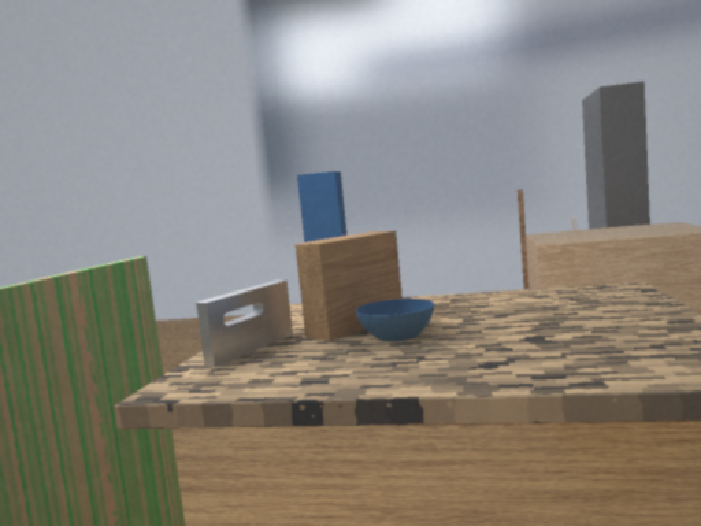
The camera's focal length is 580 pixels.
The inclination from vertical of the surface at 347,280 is 0 deg.
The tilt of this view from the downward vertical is 83 deg.
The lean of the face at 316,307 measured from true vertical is 0 deg.
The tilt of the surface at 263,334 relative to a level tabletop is 90 deg.
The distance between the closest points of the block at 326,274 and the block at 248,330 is 3.0 cm.
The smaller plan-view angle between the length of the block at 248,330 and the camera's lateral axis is 57 deg.
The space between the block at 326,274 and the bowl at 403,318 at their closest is 1.7 cm.
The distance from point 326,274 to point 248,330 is 14.0 cm.
